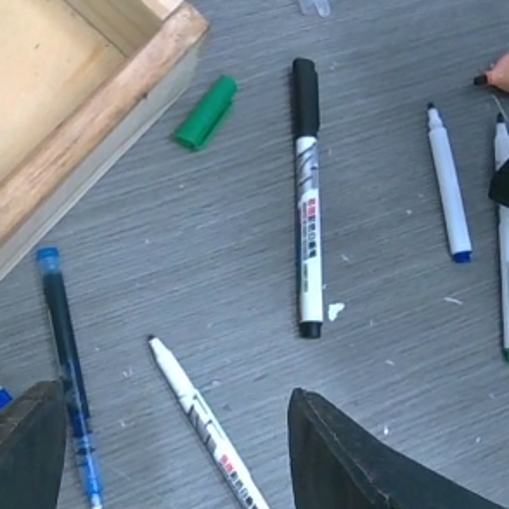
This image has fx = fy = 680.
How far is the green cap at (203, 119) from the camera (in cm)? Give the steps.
True size ≈ 4.2 cm
Edge pixels: (183, 147), (233, 80)
Apparent size = √((233 − 183)² + (147 − 80)²) = 84 px
Distance = focal length × true size ÷ apparent size = 680 × 4.2 ÷ 84 = 34.0 cm
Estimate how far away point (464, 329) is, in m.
0.345
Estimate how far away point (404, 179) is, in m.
0.351
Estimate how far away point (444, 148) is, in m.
0.350
